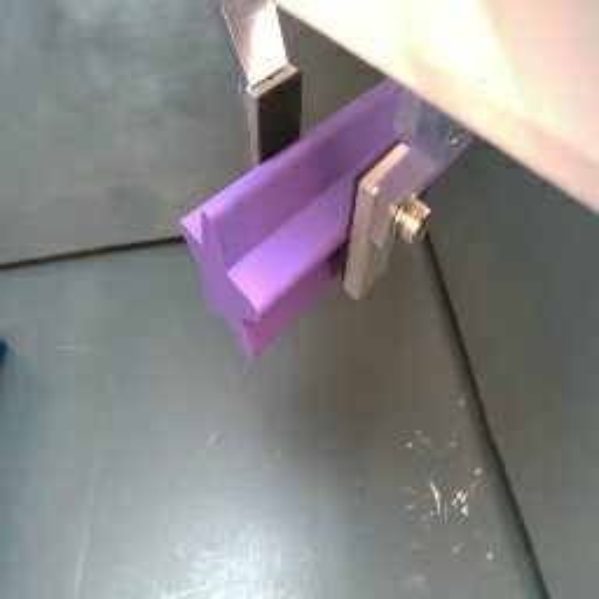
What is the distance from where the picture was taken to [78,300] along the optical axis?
293mm

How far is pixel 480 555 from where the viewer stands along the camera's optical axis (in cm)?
19.9

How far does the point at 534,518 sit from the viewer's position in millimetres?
193

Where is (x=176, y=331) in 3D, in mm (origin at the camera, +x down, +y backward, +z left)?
(16, -275, 87)

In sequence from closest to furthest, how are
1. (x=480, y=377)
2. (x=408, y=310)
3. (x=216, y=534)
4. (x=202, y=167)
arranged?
(x=216, y=534), (x=480, y=377), (x=408, y=310), (x=202, y=167)

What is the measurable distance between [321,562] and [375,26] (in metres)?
0.20

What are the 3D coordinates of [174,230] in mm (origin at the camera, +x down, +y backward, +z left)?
(-45, -306, 99)

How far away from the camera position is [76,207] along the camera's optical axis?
0.981 feet

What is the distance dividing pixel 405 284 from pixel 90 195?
260 millimetres

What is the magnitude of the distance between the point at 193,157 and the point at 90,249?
0.11 meters

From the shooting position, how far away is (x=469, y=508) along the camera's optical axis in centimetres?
21.0

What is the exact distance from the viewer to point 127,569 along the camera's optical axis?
205 millimetres

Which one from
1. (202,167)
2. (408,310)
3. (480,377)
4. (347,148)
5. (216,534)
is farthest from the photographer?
(202,167)

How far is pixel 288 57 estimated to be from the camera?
285 millimetres

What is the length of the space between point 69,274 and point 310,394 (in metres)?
0.22

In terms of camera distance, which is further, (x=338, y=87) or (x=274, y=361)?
(x=338, y=87)

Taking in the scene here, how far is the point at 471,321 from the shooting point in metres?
0.25

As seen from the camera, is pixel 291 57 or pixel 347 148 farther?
pixel 291 57

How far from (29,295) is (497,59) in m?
0.34

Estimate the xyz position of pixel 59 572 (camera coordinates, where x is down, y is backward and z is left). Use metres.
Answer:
(0.115, -0.206, 0.132)

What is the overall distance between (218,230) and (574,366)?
0.20m

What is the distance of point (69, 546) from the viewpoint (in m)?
0.21
